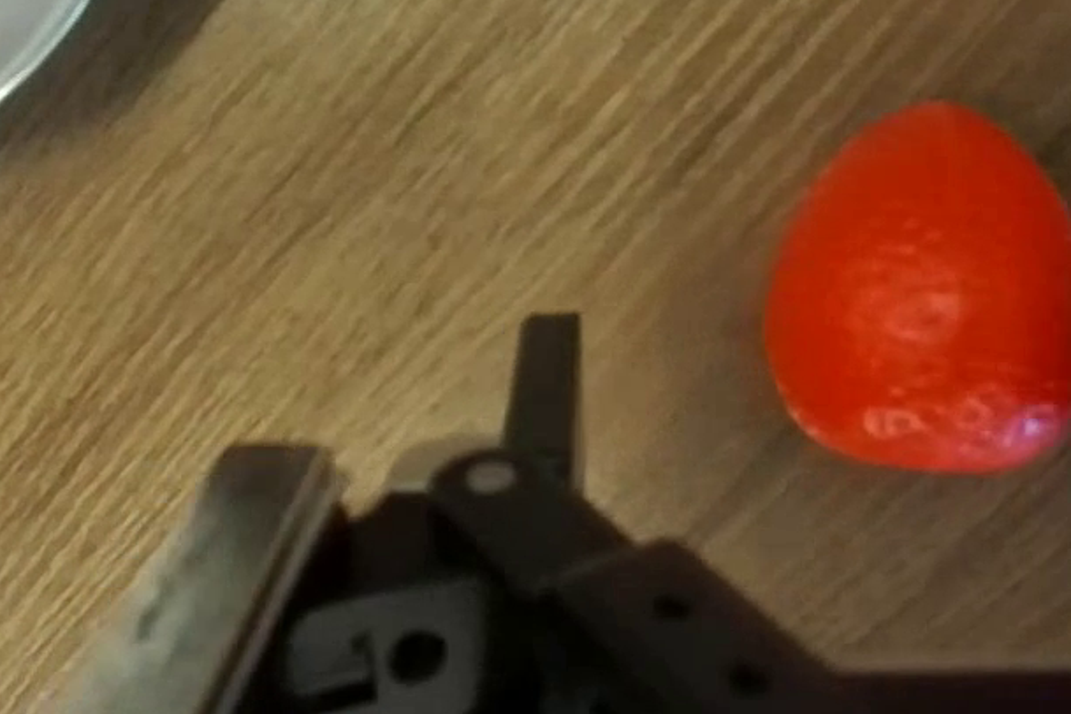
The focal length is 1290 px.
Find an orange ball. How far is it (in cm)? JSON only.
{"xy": [932, 289], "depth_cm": 15.8}
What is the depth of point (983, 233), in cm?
16.0
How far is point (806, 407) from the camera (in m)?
0.17
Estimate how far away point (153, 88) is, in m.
0.19
